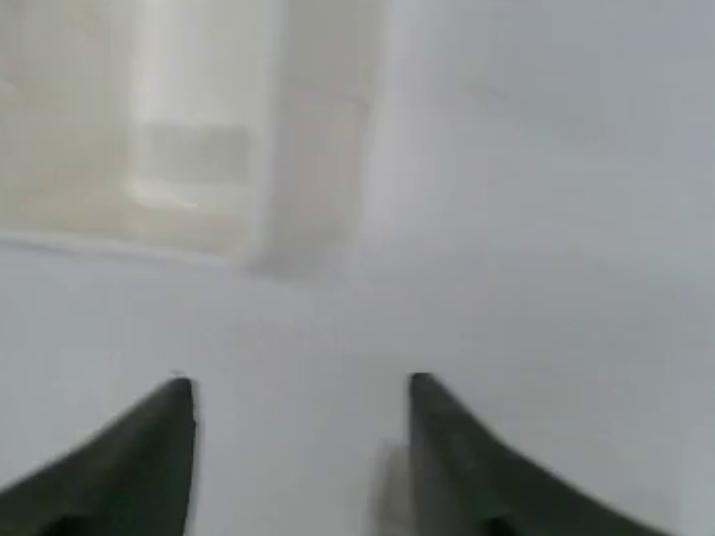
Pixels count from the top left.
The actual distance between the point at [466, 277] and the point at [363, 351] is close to 2.2in.
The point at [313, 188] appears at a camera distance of 12.6in.
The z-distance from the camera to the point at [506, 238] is 12.1in.
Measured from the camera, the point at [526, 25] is 11.8in away.
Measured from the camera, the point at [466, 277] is 12.4in away.
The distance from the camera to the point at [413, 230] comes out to 12.8in.
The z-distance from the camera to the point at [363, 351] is 13.3in.
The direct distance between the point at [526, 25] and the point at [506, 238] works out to 3.1in.
